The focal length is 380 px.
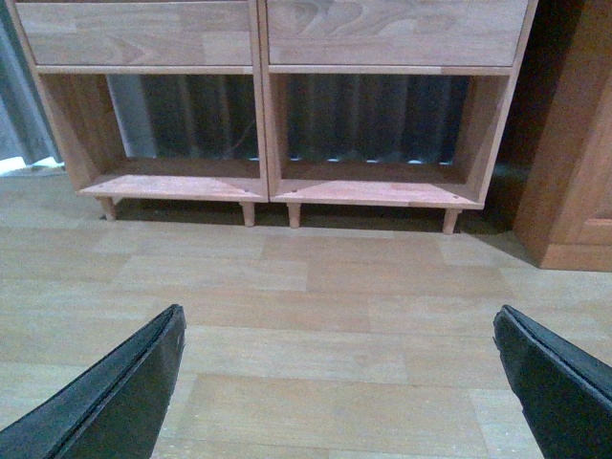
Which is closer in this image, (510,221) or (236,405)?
(236,405)

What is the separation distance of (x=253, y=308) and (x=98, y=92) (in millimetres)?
842

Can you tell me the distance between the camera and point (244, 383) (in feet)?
2.329

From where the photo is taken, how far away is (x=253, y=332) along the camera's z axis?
818mm

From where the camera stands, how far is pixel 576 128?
0.832m

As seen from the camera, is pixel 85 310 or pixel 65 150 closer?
pixel 85 310

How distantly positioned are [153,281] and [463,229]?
89.4cm

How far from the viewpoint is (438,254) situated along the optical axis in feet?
3.441

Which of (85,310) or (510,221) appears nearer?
(85,310)

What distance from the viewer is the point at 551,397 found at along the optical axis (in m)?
0.081

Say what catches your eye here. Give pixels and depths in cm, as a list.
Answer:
- brown wooden cabinet (574, 143): 84.0 cm

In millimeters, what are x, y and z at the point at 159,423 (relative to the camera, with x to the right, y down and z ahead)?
(-34, 44, 87)

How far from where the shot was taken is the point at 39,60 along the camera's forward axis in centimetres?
94.2

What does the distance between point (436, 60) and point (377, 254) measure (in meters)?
0.502

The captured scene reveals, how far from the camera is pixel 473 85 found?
105.7cm

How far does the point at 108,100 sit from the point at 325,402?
1.113 meters

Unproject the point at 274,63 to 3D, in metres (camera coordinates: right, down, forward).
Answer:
(-0.073, -0.402, 0.895)

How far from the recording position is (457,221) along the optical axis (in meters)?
1.194
